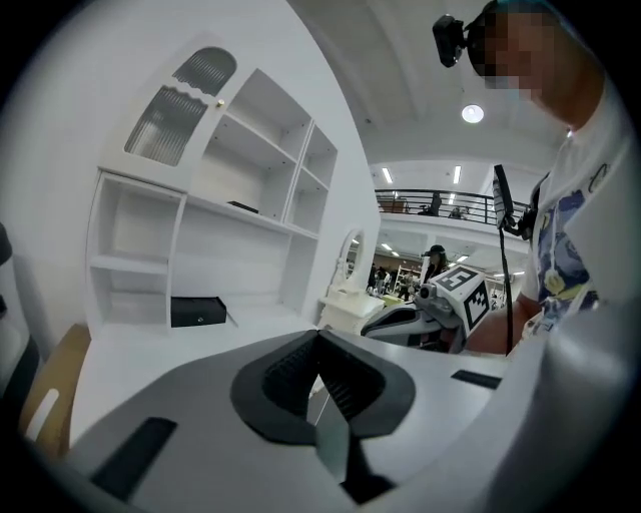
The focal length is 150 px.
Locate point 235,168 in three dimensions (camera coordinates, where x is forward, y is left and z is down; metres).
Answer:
(0.647, 0.423, -0.439)

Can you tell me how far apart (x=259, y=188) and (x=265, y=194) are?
6.5 centimetres

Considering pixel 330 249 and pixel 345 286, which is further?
pixel 345 286

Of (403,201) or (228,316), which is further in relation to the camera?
(403,201)

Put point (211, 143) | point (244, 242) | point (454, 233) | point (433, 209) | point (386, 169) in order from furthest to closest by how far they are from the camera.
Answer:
point (386, 169)
point (433, 209)
point (454, 233)
point (244, 242)
point (211, 143)

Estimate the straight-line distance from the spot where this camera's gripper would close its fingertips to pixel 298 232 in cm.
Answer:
70.6

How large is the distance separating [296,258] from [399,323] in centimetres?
85.1

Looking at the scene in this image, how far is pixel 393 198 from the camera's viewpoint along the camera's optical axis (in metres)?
4.29

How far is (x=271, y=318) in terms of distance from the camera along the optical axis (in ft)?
2.57

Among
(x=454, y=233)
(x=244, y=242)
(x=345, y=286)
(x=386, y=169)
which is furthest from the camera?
(x=386, y=169)

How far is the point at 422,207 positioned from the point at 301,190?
14.140 feet

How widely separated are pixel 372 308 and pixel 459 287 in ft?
4.56

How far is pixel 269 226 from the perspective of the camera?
77.4cm

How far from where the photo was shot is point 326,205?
89.8 cm

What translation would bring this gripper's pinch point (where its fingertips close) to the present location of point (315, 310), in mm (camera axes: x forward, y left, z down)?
(1321, 43, 482)

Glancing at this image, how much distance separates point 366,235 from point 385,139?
4.46m

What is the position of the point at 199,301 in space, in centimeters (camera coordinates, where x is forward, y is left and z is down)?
(57.8, 55.4, 21.1)

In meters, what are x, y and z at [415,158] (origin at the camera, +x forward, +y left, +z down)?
(4.020, -3.163, -3.212)

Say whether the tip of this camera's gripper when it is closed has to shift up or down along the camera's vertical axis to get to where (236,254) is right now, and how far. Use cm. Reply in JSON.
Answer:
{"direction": "up", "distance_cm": 5.6}

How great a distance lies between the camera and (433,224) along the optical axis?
3.21m

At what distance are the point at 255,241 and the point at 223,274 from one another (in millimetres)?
252

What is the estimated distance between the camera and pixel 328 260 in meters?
1.43

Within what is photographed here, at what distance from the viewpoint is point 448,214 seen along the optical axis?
12.043 ft

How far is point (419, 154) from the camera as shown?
3911 millimetres

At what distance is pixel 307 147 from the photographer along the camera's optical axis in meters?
0.90

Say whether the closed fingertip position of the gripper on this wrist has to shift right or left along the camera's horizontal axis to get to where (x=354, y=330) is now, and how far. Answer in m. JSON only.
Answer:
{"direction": "right", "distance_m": 0.295}
